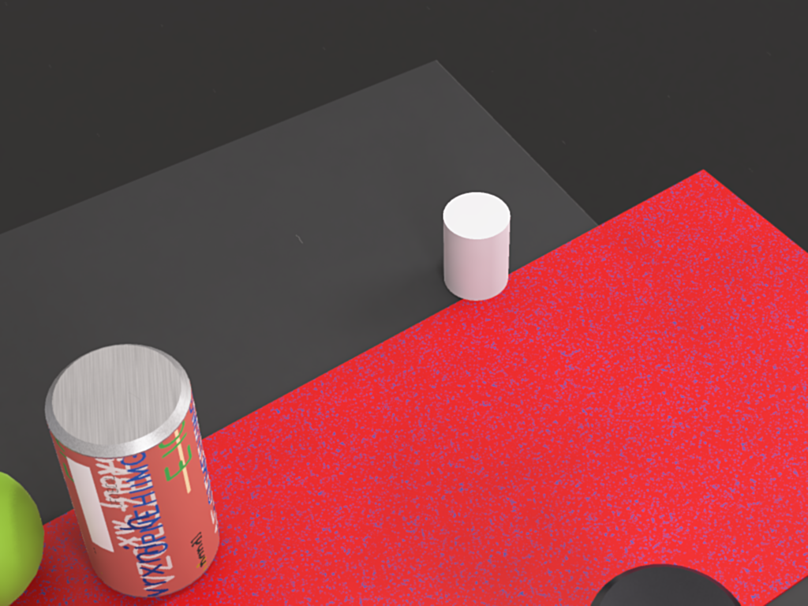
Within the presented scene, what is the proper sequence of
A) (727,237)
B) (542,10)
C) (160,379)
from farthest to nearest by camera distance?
(542,10)
(727,237)
(160,379)

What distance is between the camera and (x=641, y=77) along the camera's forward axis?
2503 millimetres

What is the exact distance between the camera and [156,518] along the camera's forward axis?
0.727 metres

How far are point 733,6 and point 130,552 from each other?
6.852 ft

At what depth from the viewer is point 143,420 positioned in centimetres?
69.6

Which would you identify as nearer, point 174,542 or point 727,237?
point 174,542

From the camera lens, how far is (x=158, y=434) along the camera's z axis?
2.273ft

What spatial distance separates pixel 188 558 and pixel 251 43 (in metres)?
1.913

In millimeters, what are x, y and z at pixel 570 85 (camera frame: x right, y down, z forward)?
(264, -345, 2494)

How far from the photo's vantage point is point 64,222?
3.152ft

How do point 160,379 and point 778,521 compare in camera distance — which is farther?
point 778,521

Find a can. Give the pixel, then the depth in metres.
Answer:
(135,468), 0.696 metres

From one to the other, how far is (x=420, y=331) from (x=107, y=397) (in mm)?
235

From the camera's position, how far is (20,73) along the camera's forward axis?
8.370 ft

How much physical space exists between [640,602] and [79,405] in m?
0.262

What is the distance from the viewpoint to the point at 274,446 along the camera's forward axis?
83.8cm

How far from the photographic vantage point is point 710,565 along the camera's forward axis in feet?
2.560

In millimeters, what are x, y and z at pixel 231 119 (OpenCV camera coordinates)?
(-270, -287, 2460)
